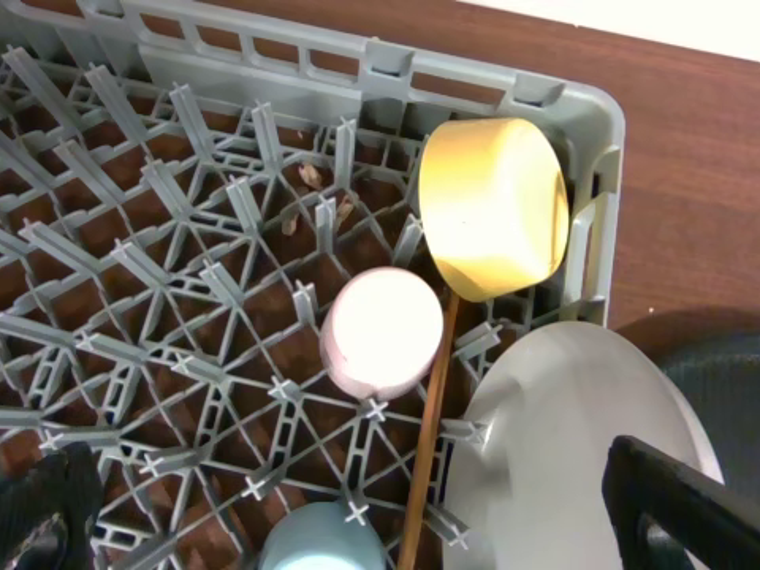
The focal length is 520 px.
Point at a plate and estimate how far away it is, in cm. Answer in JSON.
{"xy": [577, 428], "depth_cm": 25.9}
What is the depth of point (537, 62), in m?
0.450
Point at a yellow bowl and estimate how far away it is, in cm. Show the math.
Location: (491, 206)
Opposite edges: (481, 118), (506, 294)
Size in pixels = sqrt((506 - 481)^2 + (294 - 118)^2) = 178 px
Physical size: about 10.6 cm
Depth = focal length * physical size / size in pixels = 520 * 10.6 / 178 = 31.0 cm
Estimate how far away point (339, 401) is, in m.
0.348
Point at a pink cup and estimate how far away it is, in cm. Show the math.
Location: (383, 330)
Opposite edges: (337, 297), (422, 376)
Size in pixels = sqrt((422 - 337)^2 + (376 - 297)^2) = 116 px
Physical size: about 6.1 cm
Depth = focal length * physical size / size in pixels = 520 * 6.1 / 116 = 27.3 cm
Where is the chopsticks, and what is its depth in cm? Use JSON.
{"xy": [426, 428], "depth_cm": 33.2}
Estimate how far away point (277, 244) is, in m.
0.382
